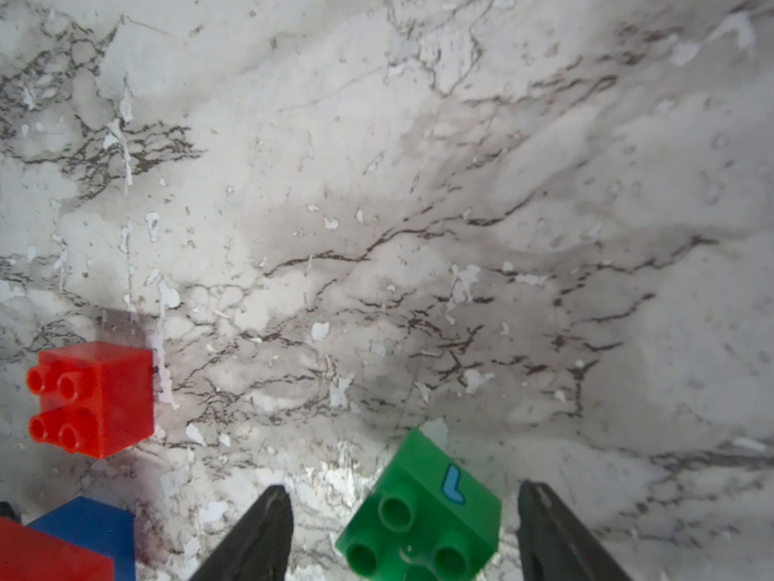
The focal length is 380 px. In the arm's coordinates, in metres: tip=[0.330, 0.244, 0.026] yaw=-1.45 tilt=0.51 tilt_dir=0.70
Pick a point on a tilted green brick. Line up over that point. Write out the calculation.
Tilted green brick: at (420, 537)
Where the gripper would land: (398, 510)
Gap right in the image ≈ 0.007 m
Gap up in the image ≈ -0.002 m
Image right, in the arm's axes = (cos(yaw), sin(yaw)) = (cos(-1.45), sin(-1.45)) = (0.121, -0.993)
Image up, in the arm's axes = (-sin(yaw), cos(yaw)) = (0.993, 0.121)
Move = gap right × image right + gap up × image up = 0.007 × (0.121, -0.993) + (-0.002) × (0.993, 0.121) = (-0.001, -0.007) m
Goal = tip + move = (0.330, 0.244) + (-0.001, -0.007) = (0.329, 0.237) m
Length of the move = √((-0.001)² + (-0.007)²) = 0.007 m
Lined up before moving (within 0.02 m)? 0.007 < 0.02, so yes
